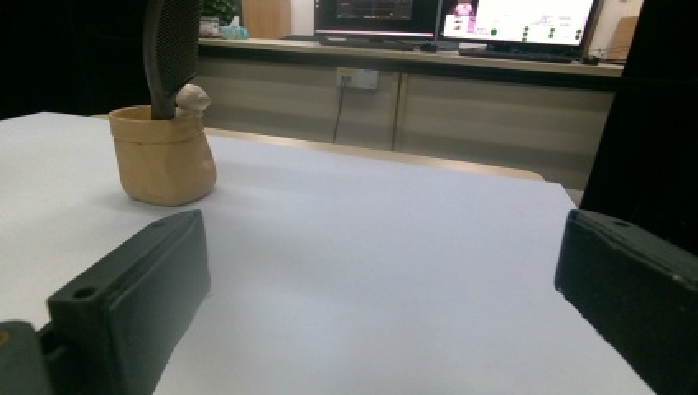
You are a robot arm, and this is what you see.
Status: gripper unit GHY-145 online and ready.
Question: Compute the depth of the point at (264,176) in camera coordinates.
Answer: 0.395 metres

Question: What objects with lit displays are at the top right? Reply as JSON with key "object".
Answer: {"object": "computer monitors"}

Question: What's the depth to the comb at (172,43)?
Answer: 0.249 metres

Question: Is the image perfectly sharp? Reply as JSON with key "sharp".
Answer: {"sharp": false}

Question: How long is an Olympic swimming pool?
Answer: An Olympic swimming pool is 50 metres long.

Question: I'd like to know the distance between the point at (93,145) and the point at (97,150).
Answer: 0.025 metres

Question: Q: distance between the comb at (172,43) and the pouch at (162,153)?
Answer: 0.095 metres

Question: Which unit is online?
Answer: The unit online is GHY-145.

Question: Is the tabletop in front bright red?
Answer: No, the tabletop is white, not red.

